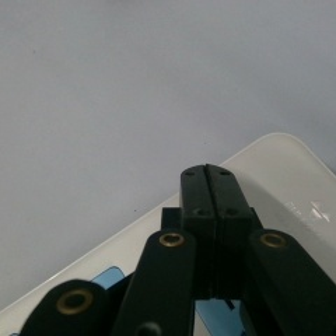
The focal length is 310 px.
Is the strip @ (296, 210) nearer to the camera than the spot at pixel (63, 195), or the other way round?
strip @ (296, 210)
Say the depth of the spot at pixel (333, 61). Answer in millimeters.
153
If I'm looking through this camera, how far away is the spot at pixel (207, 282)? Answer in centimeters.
7.6
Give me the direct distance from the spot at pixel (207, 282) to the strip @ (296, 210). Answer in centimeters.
4.6
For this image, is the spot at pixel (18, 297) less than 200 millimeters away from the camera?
Yes.
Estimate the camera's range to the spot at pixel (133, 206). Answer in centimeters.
14.6
